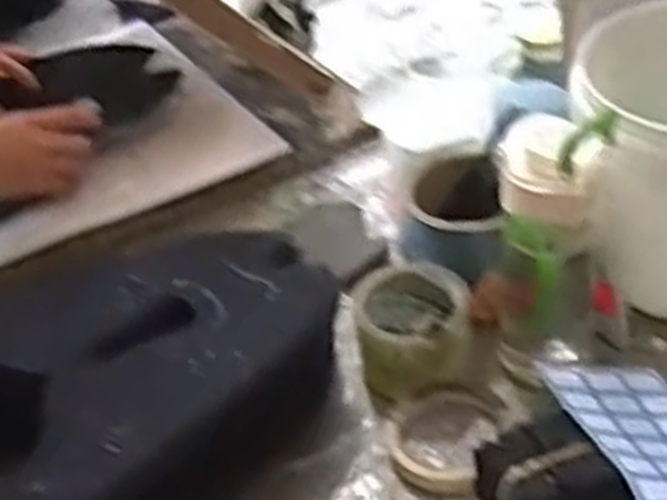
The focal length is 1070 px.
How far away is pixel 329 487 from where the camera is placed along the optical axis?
780 mm

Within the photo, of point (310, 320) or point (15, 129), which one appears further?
point (15, 129)

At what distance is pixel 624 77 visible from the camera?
0.868m

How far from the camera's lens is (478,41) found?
4.338 ft

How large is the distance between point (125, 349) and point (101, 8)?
688 millimetres

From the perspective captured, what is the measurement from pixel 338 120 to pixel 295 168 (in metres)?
0.079

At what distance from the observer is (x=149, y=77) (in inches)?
44.41

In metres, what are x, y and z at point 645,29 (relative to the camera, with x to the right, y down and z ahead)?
(0.255, -0.182, 0.855)

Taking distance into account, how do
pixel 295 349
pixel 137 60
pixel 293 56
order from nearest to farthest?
pixel 295 349
pixel 293 56
pixel 137 60

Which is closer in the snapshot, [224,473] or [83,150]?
[224,473]

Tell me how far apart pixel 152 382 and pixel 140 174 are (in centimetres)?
36.9

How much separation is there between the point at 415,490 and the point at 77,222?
450 millimetres

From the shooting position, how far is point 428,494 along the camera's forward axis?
755 mm

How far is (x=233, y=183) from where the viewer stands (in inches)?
41.56

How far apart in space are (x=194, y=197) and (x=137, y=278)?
240 millimetres

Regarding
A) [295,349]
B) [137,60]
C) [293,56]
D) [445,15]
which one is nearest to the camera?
[295,349]

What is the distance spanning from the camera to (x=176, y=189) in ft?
3.498

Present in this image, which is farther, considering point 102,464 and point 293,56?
point 293,56

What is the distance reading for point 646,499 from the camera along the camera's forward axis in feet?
2.178

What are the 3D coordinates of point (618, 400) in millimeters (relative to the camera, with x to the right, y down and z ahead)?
(208, 111, 768)

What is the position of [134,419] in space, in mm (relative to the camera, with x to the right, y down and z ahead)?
(-126, 109, 712)

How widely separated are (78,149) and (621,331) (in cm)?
53.7

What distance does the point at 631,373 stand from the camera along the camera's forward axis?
81.1cm
